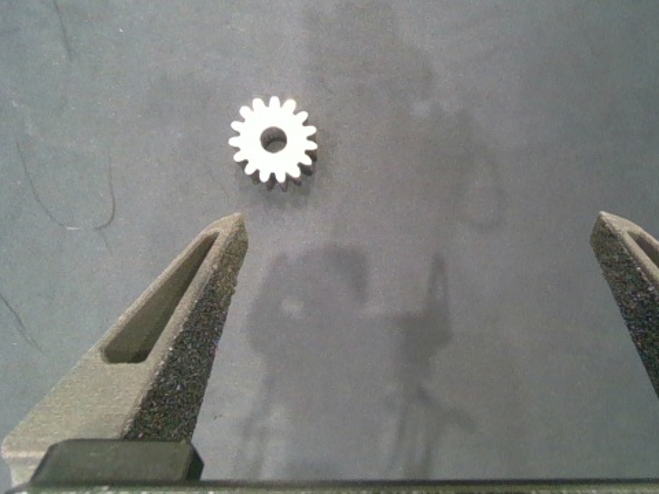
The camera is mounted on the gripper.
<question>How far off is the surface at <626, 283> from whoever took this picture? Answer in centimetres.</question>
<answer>10.1</answer>
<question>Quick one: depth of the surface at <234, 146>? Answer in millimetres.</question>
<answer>265</answer>
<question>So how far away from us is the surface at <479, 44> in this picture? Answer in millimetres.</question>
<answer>297</answer>
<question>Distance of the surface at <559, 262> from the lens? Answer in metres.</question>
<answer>0.300</answer>
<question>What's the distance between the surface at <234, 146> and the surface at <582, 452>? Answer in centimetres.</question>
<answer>31.6</answer>
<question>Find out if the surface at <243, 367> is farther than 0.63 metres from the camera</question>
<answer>Nope.</answer>
